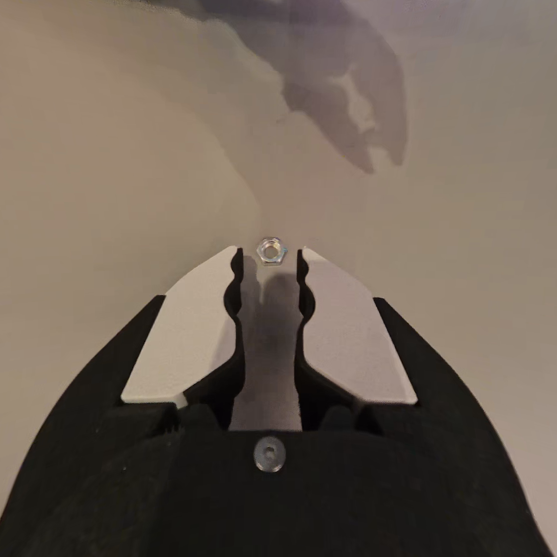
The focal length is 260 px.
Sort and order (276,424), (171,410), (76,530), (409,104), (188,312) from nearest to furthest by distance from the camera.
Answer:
1. (76,530)
2. (171,410)
3. (188,312)
4. (276,424)
5. (409,104)

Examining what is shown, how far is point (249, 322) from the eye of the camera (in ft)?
0.523

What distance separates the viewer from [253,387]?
151mm

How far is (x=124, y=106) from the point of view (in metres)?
0.187

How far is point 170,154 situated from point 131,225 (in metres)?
0.058

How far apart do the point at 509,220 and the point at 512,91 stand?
124mm

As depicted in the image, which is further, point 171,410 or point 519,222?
point 519,222

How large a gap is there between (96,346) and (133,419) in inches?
4.57

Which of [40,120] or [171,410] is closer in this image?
[171,410]

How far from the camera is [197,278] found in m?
0.101

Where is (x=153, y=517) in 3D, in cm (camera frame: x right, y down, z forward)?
(-2.0, 3.7, 4.2)

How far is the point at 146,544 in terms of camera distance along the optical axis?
1.55 inches

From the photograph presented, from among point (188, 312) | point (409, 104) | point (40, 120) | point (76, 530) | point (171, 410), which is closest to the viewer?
point (76, 530)

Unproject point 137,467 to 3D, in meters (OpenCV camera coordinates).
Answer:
(-0.025, 0.033, 0.047)

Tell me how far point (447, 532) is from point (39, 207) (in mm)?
233

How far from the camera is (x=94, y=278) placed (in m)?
0.157

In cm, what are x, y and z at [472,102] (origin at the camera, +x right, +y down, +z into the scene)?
(15.8, -14.6, 21.7)

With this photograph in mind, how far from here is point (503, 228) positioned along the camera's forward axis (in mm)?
191

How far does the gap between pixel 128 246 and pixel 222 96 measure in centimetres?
13.5

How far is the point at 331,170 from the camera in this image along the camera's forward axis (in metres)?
0.190

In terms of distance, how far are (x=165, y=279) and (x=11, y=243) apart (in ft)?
0.319

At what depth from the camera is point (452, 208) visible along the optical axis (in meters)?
0.191

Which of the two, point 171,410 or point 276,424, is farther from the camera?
point 276,424
